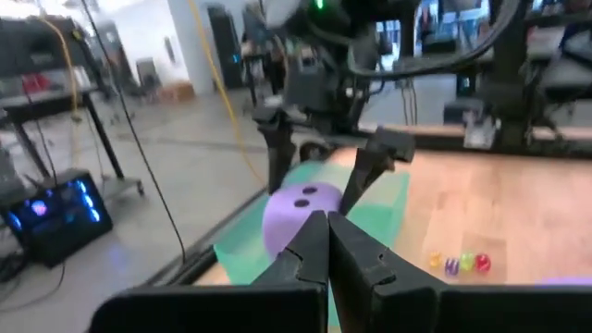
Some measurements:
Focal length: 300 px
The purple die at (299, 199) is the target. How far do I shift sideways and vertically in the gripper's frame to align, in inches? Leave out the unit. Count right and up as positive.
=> [-0.4, -3.2]
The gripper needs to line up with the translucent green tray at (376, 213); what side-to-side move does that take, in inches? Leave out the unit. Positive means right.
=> 4.5
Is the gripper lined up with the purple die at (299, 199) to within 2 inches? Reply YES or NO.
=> NO
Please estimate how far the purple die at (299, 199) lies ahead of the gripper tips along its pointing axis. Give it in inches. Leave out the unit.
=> 7.4
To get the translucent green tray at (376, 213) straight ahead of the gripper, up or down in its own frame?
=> down
